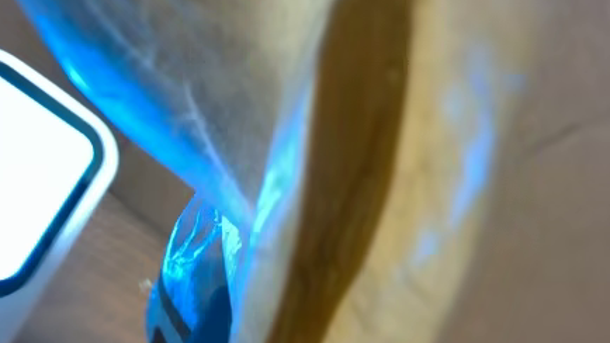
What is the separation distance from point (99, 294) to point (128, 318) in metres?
0.023

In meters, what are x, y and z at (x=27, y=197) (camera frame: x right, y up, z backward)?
(-0.112, -0.011, -0.176)

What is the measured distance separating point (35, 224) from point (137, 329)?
119 mm

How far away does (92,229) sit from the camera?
27.6 cm

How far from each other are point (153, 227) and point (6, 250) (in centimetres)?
14.8

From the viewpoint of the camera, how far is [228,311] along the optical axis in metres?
0.078

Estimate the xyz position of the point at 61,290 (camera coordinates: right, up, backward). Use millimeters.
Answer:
(-135, -66, -245)

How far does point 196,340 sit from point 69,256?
22.5 centimetres

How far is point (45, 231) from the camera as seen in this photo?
17.8 centimetres

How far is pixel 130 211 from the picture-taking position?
0.305 m

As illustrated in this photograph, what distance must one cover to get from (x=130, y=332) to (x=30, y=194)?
0.123 meters

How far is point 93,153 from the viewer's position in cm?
19.9

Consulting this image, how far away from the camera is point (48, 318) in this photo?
0.767ft

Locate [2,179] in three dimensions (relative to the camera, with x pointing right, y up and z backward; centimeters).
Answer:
(-12.0, -0.3, -17.1)

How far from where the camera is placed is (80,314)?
0.248 metres

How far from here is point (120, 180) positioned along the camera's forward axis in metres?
0.306

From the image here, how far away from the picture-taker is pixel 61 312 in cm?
24.0
